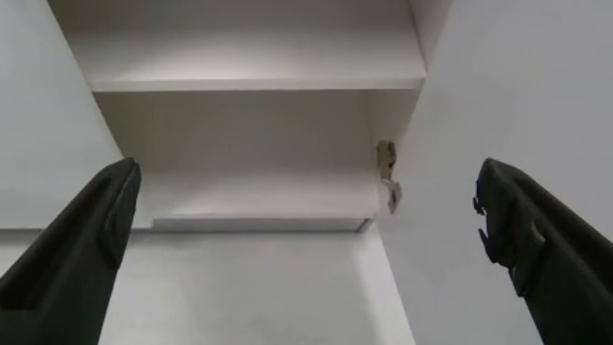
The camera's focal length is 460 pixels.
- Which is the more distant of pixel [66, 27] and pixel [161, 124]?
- Pixel [161, 124]
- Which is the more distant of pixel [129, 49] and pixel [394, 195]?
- Pixel [394, 195]
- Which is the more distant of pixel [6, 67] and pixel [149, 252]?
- Pixel [149, 252]
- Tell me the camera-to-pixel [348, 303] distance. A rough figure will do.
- ~29 inches
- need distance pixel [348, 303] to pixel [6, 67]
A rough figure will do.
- ~22 inches
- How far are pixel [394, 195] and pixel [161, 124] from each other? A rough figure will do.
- ~17 inches
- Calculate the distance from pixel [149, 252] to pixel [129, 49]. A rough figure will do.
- ~16 inches
